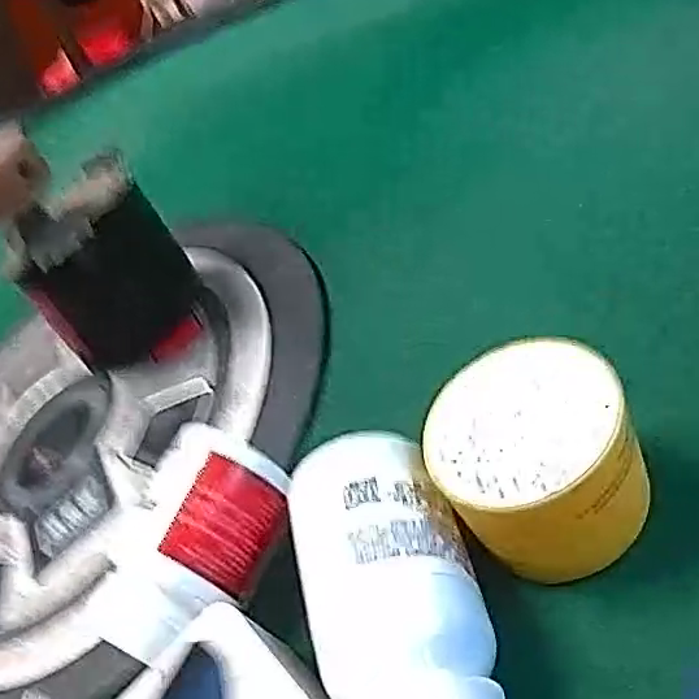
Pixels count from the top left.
To carry something from the red-labelled bottle at (220, 515) over to the yellow-lidded jar, which direction in the camera image does the arm travel, right or left?
Right.
If arms enter from the left and right edges of the photo and the nearer arm always does the grasp, should the right arm take the yellow-lidded jar?
Yes.
If the photo were rotated 180 degrees, which side of the white bottle at (416, 624) would the red-labelled bottle at (220, 515) be on, right or left?
Right.
